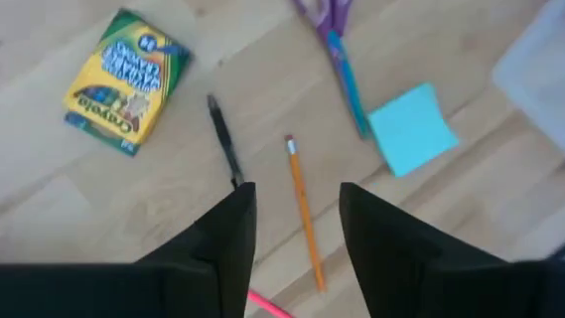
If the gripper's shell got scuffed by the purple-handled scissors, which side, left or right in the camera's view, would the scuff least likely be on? Left.
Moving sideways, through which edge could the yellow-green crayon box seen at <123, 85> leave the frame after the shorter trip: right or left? Left.
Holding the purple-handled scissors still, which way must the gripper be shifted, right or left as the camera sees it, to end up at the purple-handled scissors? Right.
